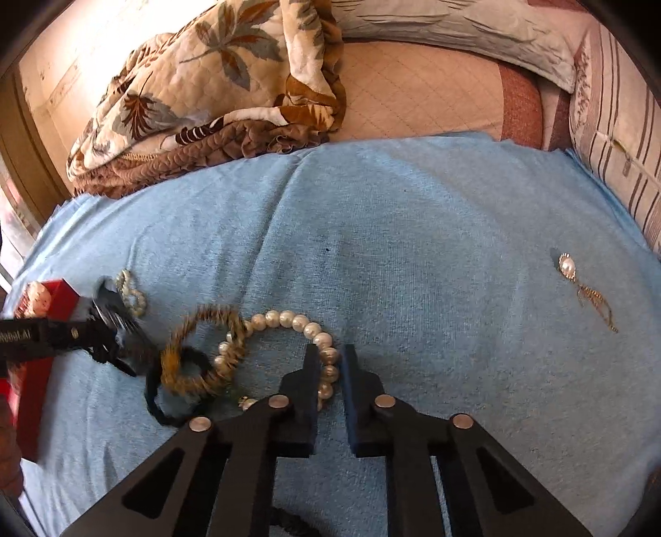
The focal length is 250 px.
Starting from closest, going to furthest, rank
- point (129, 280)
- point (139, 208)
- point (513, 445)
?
point (513, 445)
point (129, 280)
point (139, 208)

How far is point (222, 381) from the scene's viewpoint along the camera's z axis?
0.411 ft

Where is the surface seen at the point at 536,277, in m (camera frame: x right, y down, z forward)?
(0.142, -0.005, 0.128)

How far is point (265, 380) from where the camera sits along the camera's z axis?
127mm

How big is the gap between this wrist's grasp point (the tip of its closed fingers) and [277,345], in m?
0.030

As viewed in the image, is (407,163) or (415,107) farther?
(415,107)

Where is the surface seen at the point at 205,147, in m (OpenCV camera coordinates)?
(-0.181, -0.206, 0.307)

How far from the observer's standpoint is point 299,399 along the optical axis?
0.272 ft

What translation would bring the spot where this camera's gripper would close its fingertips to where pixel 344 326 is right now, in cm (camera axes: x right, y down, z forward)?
(0.9, -1.4, 0.8)

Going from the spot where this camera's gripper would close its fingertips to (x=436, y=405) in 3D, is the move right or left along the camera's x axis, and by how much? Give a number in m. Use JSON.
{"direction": "right", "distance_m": 0.051}

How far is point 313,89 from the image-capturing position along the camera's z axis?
24.5 centimetres

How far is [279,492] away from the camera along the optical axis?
0.089 m

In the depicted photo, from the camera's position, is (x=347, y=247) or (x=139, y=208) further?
(x=139, y=208)

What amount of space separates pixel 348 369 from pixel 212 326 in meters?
0.098

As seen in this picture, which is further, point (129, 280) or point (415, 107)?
point (415, 107)

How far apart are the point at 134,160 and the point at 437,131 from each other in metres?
0.514

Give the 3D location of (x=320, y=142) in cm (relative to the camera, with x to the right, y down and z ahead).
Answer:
(-0.8, -19.6, 30.9)

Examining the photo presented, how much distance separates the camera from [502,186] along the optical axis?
0.620ft

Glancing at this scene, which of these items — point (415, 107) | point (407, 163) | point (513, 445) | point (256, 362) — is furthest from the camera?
point (415, 107)

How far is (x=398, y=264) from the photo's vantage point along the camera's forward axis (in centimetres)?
15.6

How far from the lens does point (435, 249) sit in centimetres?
15.8

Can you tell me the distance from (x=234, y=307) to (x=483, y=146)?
13.25 inches

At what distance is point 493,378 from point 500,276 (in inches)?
2.69

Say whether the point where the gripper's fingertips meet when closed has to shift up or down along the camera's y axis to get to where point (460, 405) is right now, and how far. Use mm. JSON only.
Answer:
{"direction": "down", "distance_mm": 21}

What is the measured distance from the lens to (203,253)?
0.197 meters

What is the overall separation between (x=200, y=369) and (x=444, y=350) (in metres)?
0.139

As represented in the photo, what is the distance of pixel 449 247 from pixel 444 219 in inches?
1.17
